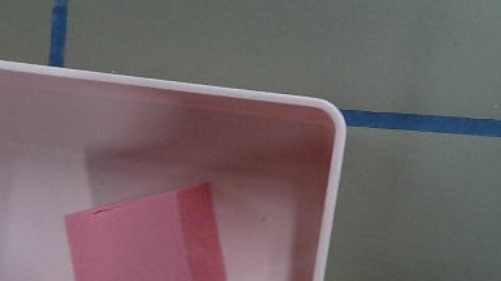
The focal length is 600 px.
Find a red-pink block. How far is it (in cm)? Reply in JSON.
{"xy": [145, 254], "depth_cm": 31.4}
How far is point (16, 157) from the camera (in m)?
0.388
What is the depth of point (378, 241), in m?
0.363
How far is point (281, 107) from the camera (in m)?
0.291
